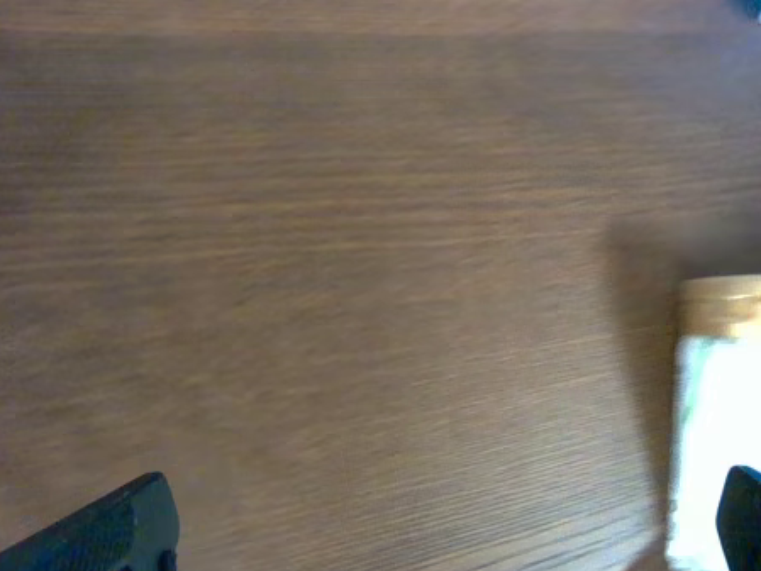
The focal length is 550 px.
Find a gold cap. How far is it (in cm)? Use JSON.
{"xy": [738, 305], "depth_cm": 24.3}
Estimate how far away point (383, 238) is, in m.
0.253
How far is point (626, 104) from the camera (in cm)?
29.3
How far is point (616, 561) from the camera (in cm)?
26.5
